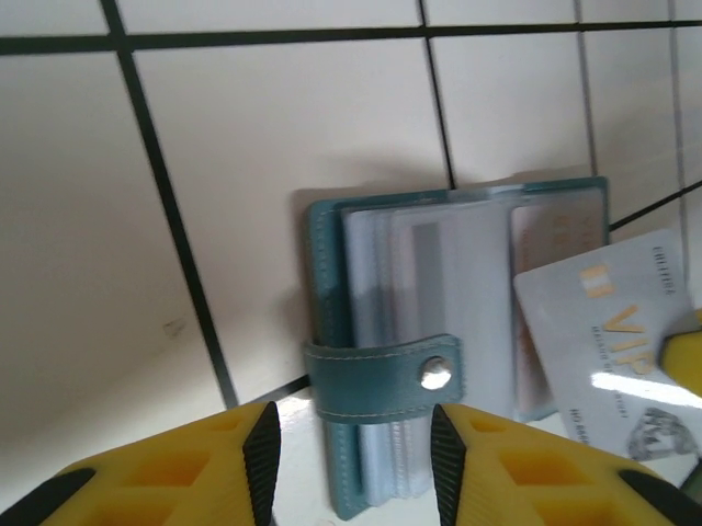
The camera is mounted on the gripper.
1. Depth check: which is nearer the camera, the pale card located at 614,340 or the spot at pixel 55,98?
the spot at pixel 55,98
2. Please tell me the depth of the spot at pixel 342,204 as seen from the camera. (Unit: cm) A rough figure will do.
about 13 cm
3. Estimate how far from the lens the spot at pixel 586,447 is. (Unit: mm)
about 70 mm
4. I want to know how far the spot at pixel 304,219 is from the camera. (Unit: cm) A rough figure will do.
about 13 cm
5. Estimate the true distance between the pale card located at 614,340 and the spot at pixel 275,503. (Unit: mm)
about 134 mm
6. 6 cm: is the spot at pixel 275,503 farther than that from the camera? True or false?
true
